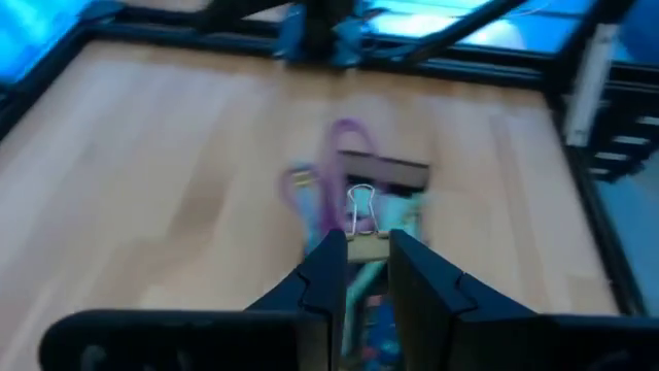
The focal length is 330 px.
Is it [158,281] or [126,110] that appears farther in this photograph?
[126,110]

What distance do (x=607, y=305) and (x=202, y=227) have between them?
42.4 cm

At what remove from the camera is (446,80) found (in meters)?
0.513

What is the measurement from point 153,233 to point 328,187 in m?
0.223

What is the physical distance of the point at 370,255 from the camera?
0.324ft

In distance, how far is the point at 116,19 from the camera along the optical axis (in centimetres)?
54.0

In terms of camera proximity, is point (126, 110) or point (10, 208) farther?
point (126, 110)

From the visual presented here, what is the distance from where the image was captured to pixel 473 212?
38.4 cm

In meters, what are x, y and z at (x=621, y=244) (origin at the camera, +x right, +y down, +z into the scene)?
(0.318, 0.061, 0.362)

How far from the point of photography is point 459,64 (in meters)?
0.508

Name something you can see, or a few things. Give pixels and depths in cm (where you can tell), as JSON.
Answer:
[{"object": "organizer", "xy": [383, 174], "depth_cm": 38.0}, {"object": "small binder clip", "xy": [360, 229]}]

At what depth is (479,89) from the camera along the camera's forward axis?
50.7 cm

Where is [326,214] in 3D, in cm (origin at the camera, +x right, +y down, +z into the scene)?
(-0.4, 1.9, 24.1)

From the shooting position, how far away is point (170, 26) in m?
0.543

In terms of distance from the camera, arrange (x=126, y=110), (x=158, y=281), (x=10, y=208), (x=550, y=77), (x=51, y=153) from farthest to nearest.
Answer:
1. (x=550, y=77)
2. (x=126, y=110)
3. (x=51, y=153)
4. (x=10, y=208)
5. (x=158, y=281)

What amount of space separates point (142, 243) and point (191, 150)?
128 millimetres

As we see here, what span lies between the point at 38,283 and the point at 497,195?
1.623ft

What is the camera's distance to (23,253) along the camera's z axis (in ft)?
1.087
